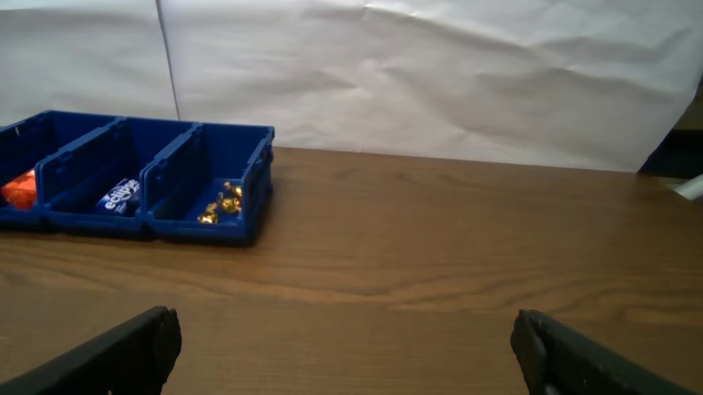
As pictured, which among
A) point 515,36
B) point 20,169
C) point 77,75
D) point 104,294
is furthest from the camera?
point 77,75

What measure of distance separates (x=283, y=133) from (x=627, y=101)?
0.553 metres

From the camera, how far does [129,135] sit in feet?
1.518

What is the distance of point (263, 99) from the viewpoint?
57.8cm

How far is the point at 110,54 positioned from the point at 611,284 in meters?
0.737

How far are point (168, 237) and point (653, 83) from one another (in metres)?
0.712

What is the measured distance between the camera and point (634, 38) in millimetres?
518

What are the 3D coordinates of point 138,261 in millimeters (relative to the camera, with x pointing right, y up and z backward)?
(-200, -58, -340)

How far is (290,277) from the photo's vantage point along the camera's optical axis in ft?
1.111

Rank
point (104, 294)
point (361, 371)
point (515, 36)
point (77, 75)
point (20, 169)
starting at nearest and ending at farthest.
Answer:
1. point (361, 371)
2. point (104, 294)
3. point (20, 169)
4. point (515, 36)
5. point (77, 75)

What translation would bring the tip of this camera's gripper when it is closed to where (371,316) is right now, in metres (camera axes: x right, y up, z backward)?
(0.019, -0.068, -0.208)

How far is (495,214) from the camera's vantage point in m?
0.470

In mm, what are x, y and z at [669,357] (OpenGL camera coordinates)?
(264, -129, -296)

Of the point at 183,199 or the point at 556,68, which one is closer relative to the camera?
the point at 183,199

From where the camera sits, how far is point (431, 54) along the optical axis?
0.532 metres

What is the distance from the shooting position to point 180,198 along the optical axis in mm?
402

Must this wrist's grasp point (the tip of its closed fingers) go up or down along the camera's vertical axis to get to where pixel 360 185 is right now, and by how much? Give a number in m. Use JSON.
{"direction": "up", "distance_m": 0.052}

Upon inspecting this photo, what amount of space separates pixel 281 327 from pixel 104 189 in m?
0.289

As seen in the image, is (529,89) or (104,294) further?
(529,89)

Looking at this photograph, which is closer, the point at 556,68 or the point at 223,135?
the point at 223,135

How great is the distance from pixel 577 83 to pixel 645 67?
0.097 metres

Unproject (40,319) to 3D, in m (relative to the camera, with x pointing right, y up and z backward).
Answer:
(-0.242, -0.093, -0.279)

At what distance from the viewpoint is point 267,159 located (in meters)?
0.432

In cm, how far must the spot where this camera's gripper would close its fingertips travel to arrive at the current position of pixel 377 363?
19.5

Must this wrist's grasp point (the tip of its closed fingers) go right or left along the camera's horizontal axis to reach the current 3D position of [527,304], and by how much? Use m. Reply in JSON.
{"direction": "right", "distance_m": 0.167}

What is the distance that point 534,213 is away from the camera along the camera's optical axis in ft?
1.577

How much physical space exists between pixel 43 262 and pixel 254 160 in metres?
0.214
